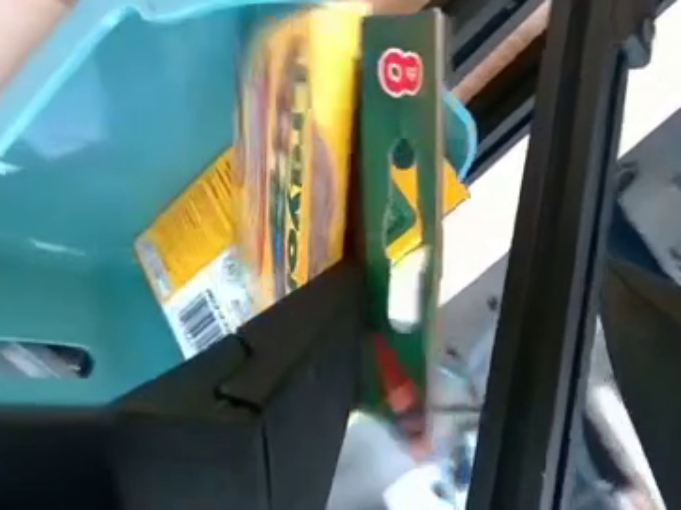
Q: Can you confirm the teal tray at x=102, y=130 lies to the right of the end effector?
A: No.
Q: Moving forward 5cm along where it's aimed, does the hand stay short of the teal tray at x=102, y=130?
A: Yes.
